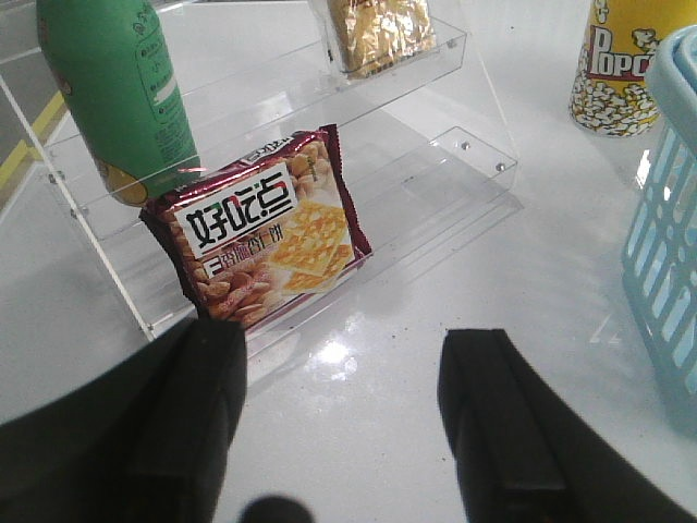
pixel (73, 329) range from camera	417 mm.
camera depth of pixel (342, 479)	334 mm.
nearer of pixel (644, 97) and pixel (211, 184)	Pixel (211, 184).
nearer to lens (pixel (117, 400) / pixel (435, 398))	Pixel (117, 400).
